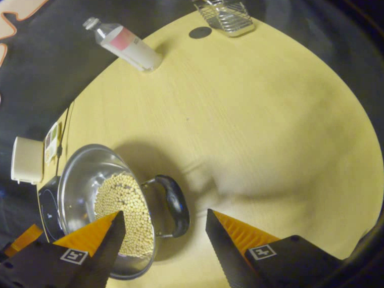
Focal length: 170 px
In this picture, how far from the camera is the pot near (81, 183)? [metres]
0.289
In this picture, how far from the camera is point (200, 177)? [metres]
0.231
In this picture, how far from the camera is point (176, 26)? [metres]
0.353
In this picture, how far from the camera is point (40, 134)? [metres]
0.572
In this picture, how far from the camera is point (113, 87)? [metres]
0.390
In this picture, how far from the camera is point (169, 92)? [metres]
0.296
